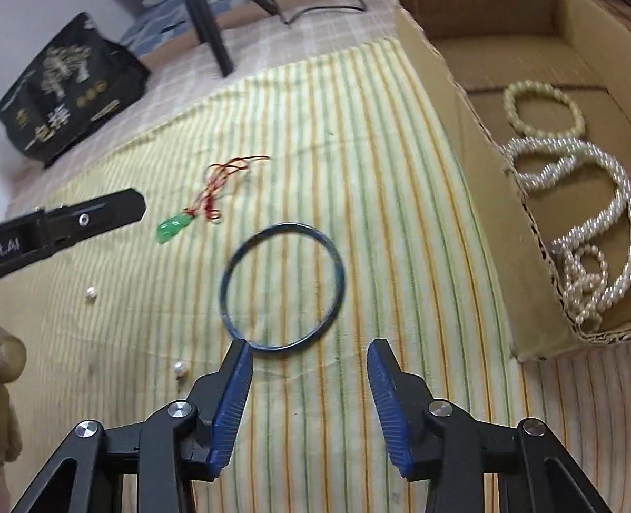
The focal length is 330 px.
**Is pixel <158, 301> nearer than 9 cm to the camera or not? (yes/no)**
no

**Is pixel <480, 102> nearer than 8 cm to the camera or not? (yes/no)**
no

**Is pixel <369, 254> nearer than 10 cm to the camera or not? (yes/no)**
no

